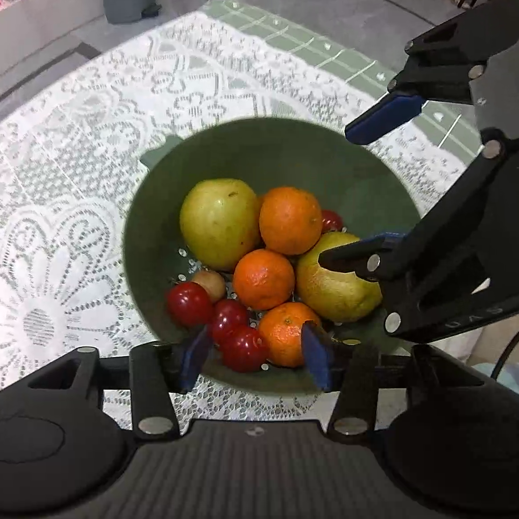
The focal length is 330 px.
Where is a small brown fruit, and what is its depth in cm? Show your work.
Location: (211, 282)
Opposite edges: (199, 271), (224, 296)
Size in pixels = sqrt((224 - 199)**2 + (296 - 271)**2) = 35 px
Real size ~ 2.7 cm
Distance = focal length * real size / size in pixels = 330 * 2.7 / 35 = 25.5 cm
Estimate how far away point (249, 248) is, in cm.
24.1
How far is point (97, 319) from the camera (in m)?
0.249
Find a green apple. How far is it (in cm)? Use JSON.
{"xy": [220, 221], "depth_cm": 22.8}
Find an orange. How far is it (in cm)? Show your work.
Location: (284, 334)
Opposite edges: (270, 362), (305, 304)
Size in pixels = sqrt((305 - 270)**2 + (362 - 304)**2) = 68 px
Real size ~ 4.7 cm
Distance = focal length * real size / size in pixels = 330 * 4.7 / 68 = 22.8 cm
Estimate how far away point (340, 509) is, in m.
0.039
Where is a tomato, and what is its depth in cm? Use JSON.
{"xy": [244, 349], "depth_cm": 20.4}
